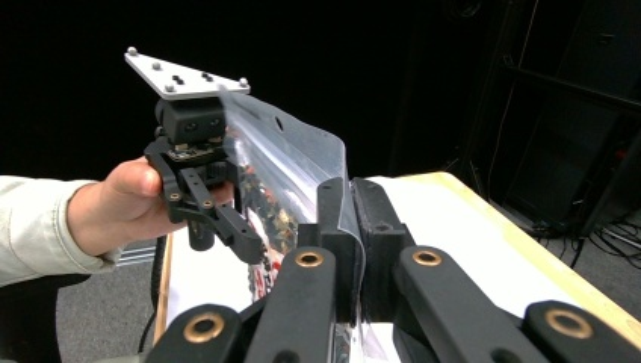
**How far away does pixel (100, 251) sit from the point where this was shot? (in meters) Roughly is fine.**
approx. 0.30 m

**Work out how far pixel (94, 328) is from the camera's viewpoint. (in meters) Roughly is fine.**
approx. 1.07 m

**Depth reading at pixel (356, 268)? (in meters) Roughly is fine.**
approx. 0.08 m

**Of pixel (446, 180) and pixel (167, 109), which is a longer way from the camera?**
pixel (446, 180)

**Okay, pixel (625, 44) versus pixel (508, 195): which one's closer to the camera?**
pixel (625, 44)

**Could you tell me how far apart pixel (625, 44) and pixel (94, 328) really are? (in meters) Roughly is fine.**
approx. 2.10 m

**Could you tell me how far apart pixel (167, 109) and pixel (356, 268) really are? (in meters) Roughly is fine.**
approx. 0.21 m

